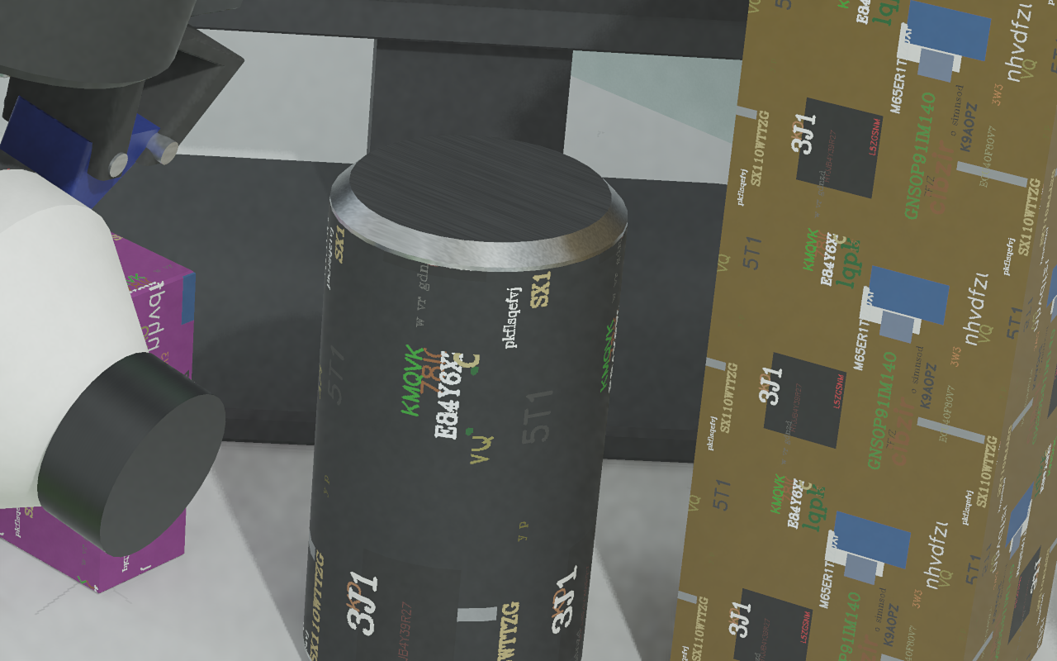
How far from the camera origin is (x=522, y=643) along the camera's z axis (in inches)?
28.36

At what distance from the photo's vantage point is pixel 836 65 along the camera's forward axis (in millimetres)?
660

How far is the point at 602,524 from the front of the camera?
81.9 cm

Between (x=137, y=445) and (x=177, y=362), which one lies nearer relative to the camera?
(x=137, y=445)

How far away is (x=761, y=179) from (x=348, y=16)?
0.744 feet

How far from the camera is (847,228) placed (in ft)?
2.21

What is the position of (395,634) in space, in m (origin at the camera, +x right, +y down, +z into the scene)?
(-0.030, 0.068, 0.716)

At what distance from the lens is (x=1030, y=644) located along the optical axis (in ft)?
2.52

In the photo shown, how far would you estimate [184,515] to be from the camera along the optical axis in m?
0.78

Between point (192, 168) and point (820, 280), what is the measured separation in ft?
1.11

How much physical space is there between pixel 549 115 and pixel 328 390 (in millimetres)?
212

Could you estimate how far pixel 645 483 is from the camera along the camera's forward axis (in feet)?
2.76

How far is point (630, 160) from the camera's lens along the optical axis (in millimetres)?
1035

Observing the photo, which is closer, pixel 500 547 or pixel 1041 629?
pixel 500 547

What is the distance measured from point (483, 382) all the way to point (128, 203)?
28.8 cm

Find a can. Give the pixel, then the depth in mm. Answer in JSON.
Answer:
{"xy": [462, 402], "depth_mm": 688}

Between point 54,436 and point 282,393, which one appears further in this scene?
point 282,393

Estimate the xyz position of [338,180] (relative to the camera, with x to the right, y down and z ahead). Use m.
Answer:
(-0.042, -0.033, 0.705)
